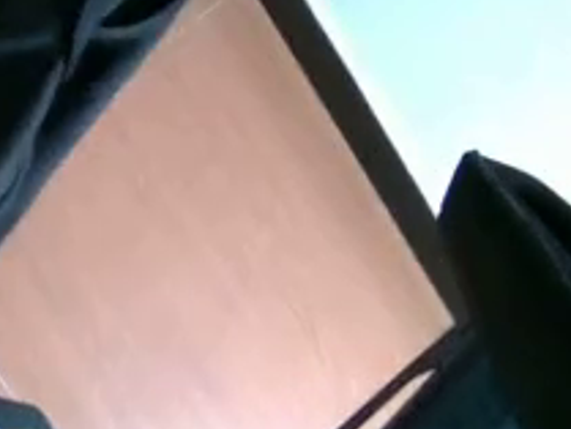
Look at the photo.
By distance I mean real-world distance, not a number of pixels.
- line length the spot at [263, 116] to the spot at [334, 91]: 0.16 m
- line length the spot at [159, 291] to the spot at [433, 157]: 0.62 m
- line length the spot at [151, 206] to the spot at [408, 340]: 0.59 m
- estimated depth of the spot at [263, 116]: 1.64 m
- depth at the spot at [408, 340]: 1.75 m
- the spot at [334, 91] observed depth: 1.72 m
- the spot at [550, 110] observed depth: 1.61 m
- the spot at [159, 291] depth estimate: 1.42 m
